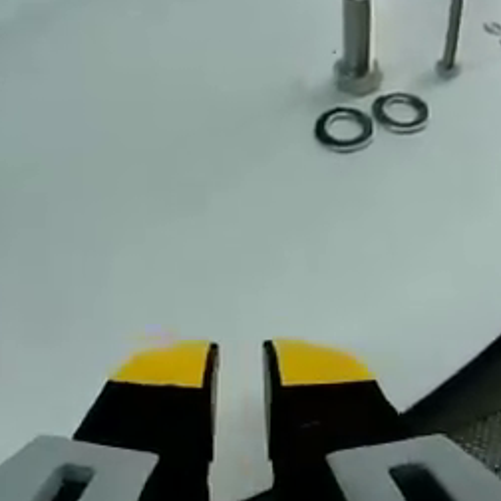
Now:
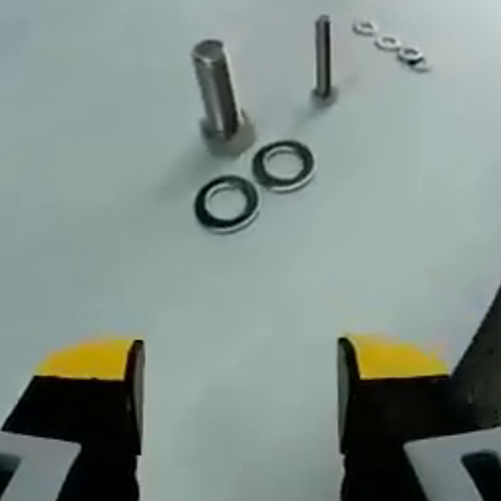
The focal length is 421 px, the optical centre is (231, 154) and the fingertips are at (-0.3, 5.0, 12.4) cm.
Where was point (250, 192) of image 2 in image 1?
[367, 124]
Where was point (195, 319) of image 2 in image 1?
[292, 215]
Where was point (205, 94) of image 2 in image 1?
[347, 29]
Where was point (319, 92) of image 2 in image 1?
[443, 63]
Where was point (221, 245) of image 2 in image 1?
[333, 163]
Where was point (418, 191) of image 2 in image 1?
out of view
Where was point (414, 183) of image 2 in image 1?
out of view
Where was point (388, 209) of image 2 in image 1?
[487, 169]
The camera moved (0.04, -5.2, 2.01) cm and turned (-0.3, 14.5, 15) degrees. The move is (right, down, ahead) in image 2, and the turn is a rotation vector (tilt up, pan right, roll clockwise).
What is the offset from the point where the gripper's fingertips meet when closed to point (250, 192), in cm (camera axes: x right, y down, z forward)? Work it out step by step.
Same point in image 1: (367, 124)
Lens distortion: small
With the camera's turn undone = (367, 124) rotated by (0.3, -14.5, -15) degrees = (245, 104)
Disparity in y = 104 - 192 = -88 px
Pixels from centre = 104 - 154 = -50 px
Depth = (focal length * move down - pixels from centre * move ahead) / disparity = (421 * (-5.2) - (-50) * 2.01) / (-88) = (-2189.2 - (-100.5)) / (-88) = -2088.7 / (-88) = 23.7 cm
Right of the camera = (x - centre x) * depth / focal length = (250 - 231) * 23.7 / 421 = 1.1 cm
Down from the camera = (y - centre y) * depth / focal length = (192 - 154) * 23.7 / 421 = 2.1 cm
From the fingertips = (right, down, depth) - fingertips = (1.1, 2.1, 23.7) - (-0.3, 5.0, 12.4) = (1.4, -2.9, 11.3) cm
Between the fingers? no
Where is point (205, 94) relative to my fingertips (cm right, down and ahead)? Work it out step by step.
Same point in image 1: (347, 29)
Lens distortion: too large to triangulate
Estimated depth ~ 22.8 cm
Right of the camera = (x - centre x) * depth / focal length = (205 - 231) * 22.8 / 421 = -1.4 cm
Down from the camera = (y - centre y) * depth / focal length = (94 - 154) * 22.8 / 421 = -3.2 cm
From the fingertips = (right, down, depth) - fingertips = (-1.4, -3.2, 22.8) - (-0.3, 5.0, 12.4) = (-1.1, -8.2, 10.4) cm
Between the fingers? no
